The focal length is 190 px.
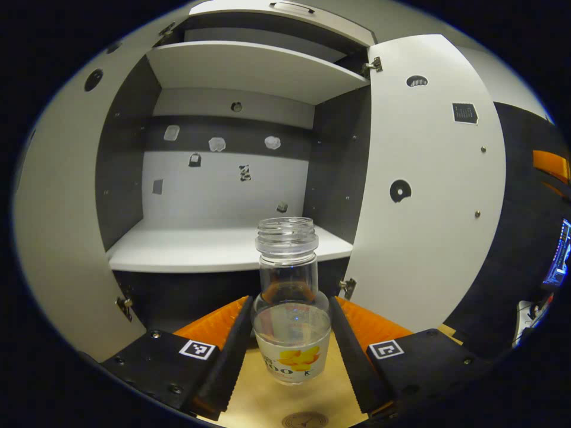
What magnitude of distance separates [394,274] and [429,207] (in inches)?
5.18

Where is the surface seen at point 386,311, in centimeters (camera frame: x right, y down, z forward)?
(17.2, 19.0, 25.2)

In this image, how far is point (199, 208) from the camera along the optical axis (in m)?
0.490

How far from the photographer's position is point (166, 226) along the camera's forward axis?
0.414 m

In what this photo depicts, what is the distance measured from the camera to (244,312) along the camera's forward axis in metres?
0.117

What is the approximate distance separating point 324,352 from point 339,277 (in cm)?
28.1

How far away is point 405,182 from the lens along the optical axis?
0.829ft

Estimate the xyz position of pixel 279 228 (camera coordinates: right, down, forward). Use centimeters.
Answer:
(-0.4, 1.0, 11.2)

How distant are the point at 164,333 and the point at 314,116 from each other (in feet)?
2.126

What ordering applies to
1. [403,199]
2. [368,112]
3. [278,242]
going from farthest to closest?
[368,112], [403,199], [278,242]

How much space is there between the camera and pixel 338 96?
42.0 cm

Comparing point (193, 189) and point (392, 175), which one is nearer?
point (392, 175)

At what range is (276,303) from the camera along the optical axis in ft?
0.368

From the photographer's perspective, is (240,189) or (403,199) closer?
(403,199)

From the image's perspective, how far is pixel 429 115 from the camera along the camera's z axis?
193mm

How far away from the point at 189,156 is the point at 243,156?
0.151 meters

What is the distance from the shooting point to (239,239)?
37.4 cm

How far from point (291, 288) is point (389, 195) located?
25.7 centimetres

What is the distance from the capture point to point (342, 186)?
422 mm

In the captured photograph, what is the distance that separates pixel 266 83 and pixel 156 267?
526 mm

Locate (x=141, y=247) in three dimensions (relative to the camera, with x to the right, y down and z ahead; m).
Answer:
(-0.253, 0.065, 0.260)

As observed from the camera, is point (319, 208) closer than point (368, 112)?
No

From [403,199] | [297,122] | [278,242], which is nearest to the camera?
[278,242]
